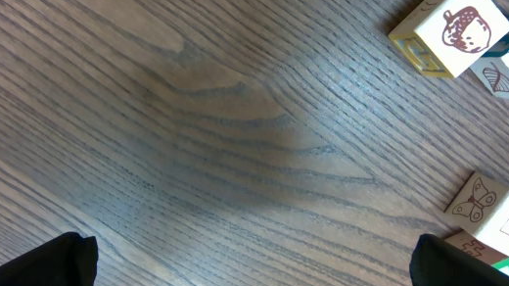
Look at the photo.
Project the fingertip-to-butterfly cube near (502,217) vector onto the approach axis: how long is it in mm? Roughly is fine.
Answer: 55 mm
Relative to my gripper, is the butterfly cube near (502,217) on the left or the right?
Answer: right
